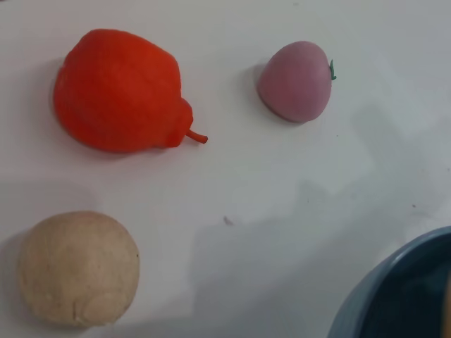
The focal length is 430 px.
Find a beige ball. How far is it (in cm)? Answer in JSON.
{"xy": [78, 267], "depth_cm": 20.2}
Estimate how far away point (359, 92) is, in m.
0.409
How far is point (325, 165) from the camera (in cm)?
35.2
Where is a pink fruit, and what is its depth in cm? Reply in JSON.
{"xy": [296, 80], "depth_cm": 32.2}
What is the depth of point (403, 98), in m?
0.430
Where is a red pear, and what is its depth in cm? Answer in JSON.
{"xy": [120, 92], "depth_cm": 24.1}
